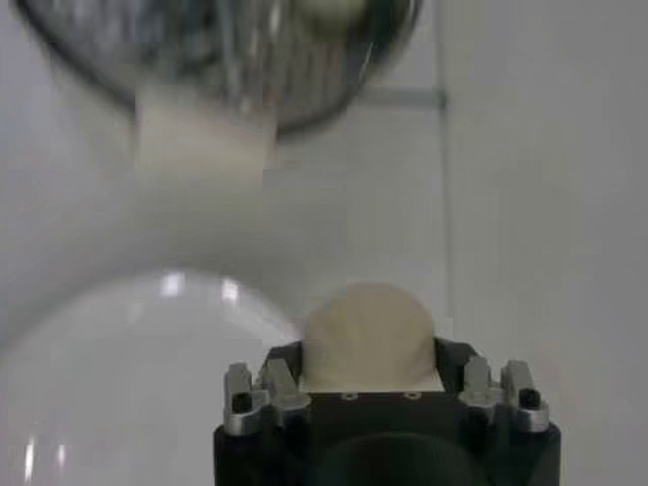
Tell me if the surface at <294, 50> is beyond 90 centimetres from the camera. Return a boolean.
false
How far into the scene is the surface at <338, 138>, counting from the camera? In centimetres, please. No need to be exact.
54 centimetres, roughly.
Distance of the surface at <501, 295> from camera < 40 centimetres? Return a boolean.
false
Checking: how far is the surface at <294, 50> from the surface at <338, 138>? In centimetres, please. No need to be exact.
Somewhere around 18 centimetres.
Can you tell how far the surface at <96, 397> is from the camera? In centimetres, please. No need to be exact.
It's roughly 41 centimetres from the lens.
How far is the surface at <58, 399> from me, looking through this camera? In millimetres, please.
Depth: 394 millimetres.
